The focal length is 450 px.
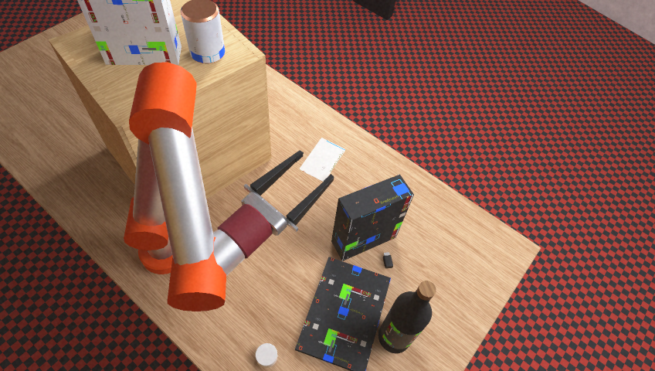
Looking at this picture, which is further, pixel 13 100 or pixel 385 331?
pixel 13 100

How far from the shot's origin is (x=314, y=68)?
8.035ft

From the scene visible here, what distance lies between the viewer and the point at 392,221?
1.07 meters

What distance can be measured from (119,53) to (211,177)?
36.5 cm

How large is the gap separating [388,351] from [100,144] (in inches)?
37.83

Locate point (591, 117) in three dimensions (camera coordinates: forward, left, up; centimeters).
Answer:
(238.4, -140.1, 36.3)

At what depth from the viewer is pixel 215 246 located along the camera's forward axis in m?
0.72

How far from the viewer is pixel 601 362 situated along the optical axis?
1671 millimetres

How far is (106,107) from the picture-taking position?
87.1cm

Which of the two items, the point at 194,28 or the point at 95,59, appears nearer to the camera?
the point at 194,28

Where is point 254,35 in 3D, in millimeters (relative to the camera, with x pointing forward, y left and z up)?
(2565, 417, 854)

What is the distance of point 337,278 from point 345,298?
0.173 ft

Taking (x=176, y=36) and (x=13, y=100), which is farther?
(x=13, y=100)

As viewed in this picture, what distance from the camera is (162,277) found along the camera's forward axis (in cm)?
107.3

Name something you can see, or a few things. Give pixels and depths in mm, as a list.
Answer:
- cylinder [266,355]: 970 mm
- card [322,159]: 855 mm
- box [370,216]: 984 mm
- bottle [407,318]: 847 mm

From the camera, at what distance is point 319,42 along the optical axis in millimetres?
2573

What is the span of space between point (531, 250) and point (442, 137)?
113.1 cm

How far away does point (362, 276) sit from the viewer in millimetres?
1097
